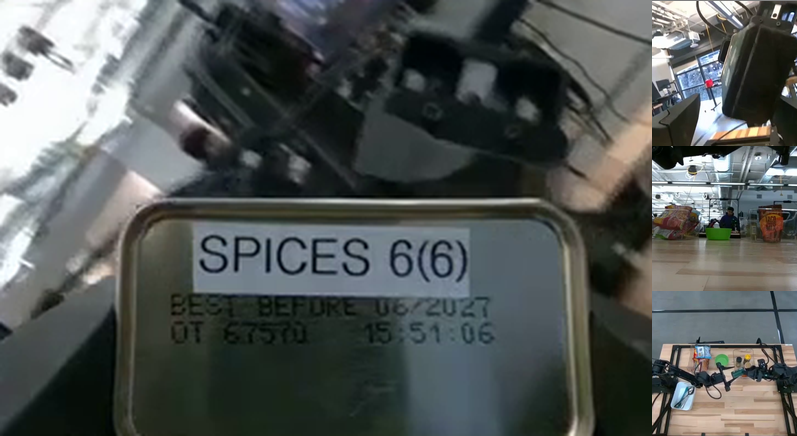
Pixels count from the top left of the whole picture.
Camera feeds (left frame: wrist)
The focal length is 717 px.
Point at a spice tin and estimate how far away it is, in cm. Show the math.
Location: (356, 328)
Opposite edges: (117, 335), (589, 335)
Size in the image = 589 - 117 = 472 px
Physical size: about 5.7 cm
Distance = focal length * physical size / size in the image = 717 * 5.7 / 472 = 8.7 cm
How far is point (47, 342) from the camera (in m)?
0.078
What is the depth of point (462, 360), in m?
0.087
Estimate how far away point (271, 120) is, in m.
0.432
